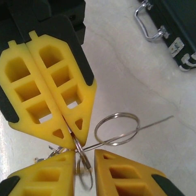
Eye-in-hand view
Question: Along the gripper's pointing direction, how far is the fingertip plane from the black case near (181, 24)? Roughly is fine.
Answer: It's 31 cm.

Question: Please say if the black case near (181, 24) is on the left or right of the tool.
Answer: Right for the black case near (181, 24).

